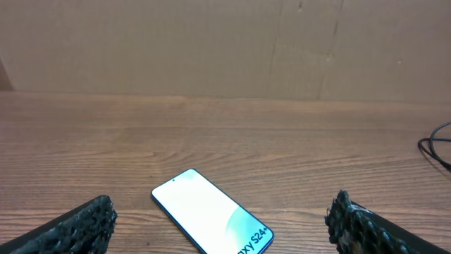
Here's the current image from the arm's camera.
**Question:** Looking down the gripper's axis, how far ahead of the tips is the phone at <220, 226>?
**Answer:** About 11.8 cm.

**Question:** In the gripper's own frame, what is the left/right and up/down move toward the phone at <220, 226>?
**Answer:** Left 0.6 cm; down 15.0 cm.

